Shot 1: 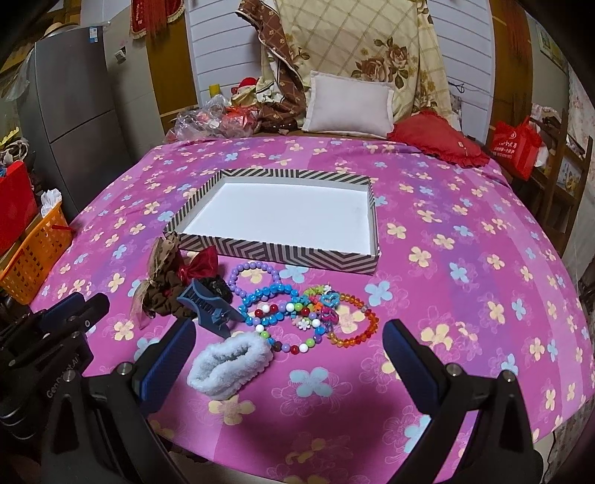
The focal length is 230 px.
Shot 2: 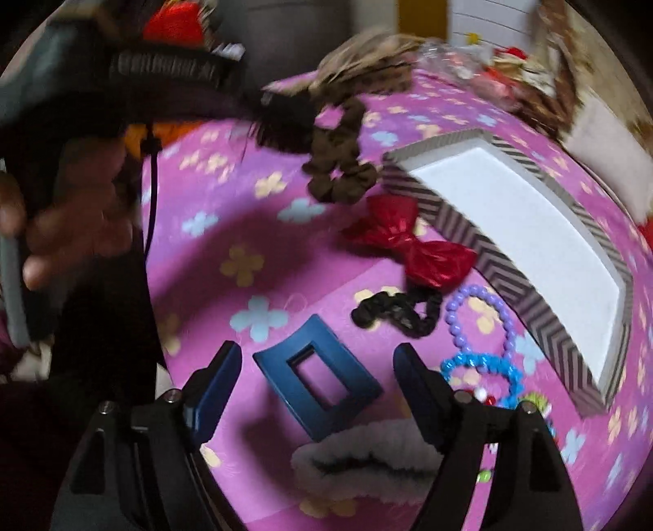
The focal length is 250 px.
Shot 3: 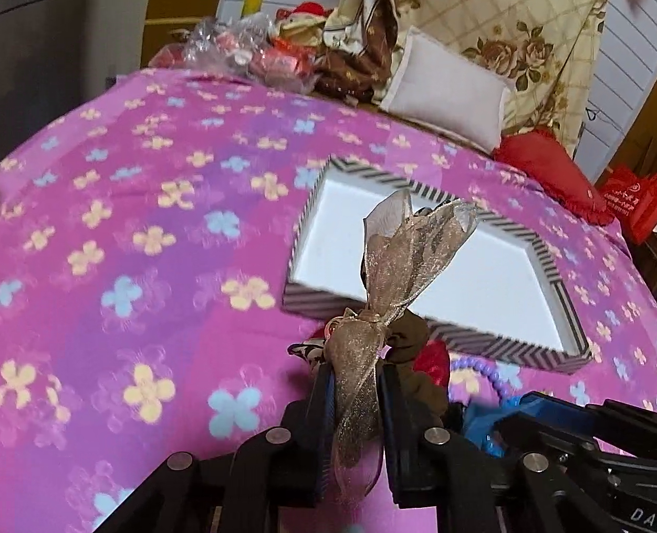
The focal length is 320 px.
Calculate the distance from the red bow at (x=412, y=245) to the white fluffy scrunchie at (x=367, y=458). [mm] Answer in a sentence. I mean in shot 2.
It comes to 140 mm.
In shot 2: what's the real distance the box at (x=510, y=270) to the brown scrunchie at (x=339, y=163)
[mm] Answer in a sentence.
They're about 145 mm apart.
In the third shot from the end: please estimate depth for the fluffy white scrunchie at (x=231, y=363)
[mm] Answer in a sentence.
It's about 178 mm away.
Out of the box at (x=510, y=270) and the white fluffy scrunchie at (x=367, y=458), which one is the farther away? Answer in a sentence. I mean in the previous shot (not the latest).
The box is more distant.
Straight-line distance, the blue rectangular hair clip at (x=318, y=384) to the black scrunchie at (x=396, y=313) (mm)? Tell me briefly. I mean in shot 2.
Straight line: 70 mm.
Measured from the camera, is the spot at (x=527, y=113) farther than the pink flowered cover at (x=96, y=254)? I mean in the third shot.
Yes.
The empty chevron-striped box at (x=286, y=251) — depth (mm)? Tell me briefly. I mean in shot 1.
Looks like 292 mm.
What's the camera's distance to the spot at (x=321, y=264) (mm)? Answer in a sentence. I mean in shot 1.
I'd say 294 mm.
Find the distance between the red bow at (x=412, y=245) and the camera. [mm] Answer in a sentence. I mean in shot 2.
It's about 170 mm away.
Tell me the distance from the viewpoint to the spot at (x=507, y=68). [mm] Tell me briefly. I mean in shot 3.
863 mm.
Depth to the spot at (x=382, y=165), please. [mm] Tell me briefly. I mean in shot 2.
Estimated at 226 mm.
